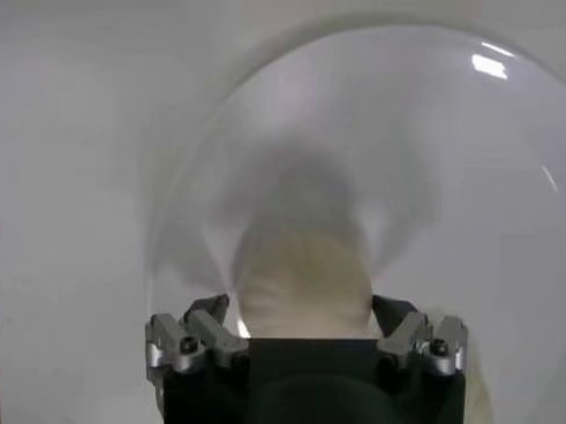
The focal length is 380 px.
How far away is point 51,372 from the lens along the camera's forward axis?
0.235 meters

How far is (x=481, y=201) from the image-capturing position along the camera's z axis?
25.1 cm

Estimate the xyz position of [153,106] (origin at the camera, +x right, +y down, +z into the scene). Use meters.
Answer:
(-0.083, -0.068, 0.242)

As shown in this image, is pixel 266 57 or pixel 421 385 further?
pixel 266 57

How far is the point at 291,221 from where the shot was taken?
0.242 metres

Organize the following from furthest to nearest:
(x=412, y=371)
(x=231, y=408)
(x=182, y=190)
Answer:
(x=182, y=190), (x=412, y=371), (x=231, y=408)

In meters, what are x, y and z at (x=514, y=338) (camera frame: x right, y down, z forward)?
(0.157, 0.086, 0.254)

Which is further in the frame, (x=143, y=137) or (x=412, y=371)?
(x=143, y=137)

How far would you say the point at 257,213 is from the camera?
0.237m

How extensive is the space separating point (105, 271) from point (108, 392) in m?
0.077

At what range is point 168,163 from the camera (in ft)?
0.795

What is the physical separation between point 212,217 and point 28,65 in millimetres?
154

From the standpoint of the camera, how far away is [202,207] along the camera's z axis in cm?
22.6

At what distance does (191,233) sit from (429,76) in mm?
176

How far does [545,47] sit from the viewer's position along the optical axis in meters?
0.260

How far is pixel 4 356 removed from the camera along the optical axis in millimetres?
234

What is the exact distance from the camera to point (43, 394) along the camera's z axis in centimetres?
23.5

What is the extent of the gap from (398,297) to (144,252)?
6.59 inches

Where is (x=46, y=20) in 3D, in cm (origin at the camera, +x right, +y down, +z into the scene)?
(-15.1, -12.3, 23.9)

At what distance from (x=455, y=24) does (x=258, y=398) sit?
0.262 meters

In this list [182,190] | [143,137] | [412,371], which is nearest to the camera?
[412,371]

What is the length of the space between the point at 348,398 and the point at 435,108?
189 millimetres

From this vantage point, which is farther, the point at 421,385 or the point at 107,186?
the point at 107,186
